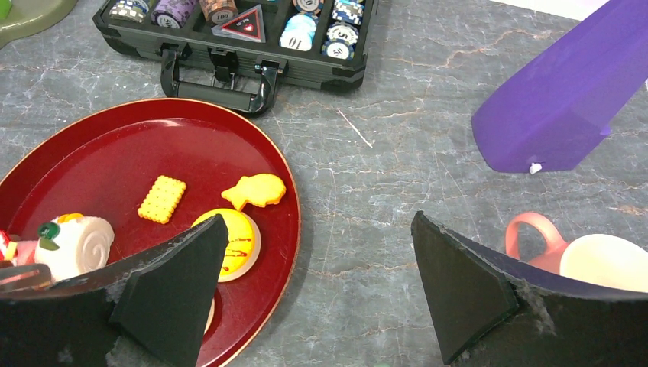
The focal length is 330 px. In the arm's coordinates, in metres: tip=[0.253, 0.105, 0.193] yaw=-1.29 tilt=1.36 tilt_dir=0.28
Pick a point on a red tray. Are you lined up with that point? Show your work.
Red tray: pixel (89, 173)
Spot straight below the gripper: (312, 290)
Gap right in the picture ≈ -0.244 m
Gap up in the picture ≈ 0.117 m
Picture right, in the arm's axes = (cos(yaw), sin(yaw)) = (cos(-1.29), sin(-1.29)) = (0.277, -0.961)
Picture up, in the arm's axes = (-sin(yaw), cos(yaw)) = (0.961, 0.277)
Move = gap right * picture right + gap up * picture up = -0.244 * (0.277, -0.961) + 0.117 * (0.961, 0.277) = (0.045, 0.267) m
New position = tip + move = (0.253, 0.105) + (0.045, 0.267) = (0.298, 0.372) m
Length of the move = sqrt(0.045^2 + 0.267^2) = 0.271 m
Lined up (within 0.02 m)? 0.271 >= 0.02, so no
